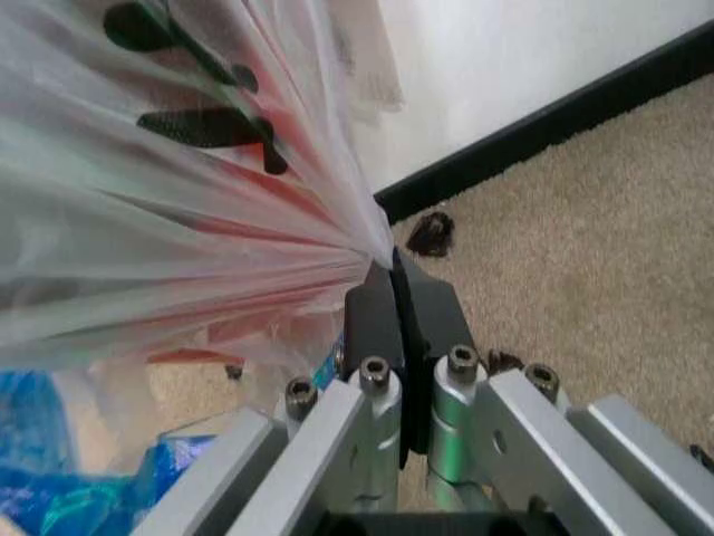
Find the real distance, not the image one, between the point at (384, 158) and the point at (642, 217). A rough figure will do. 30 cm
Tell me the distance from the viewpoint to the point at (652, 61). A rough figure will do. Roughly 43 cm.
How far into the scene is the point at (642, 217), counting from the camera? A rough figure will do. I'd say 40 cm.
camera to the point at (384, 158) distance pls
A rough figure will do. I'd estimate 49 cm.
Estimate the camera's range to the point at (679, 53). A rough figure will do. Roughly 43 cm.
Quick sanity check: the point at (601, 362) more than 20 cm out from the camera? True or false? True.
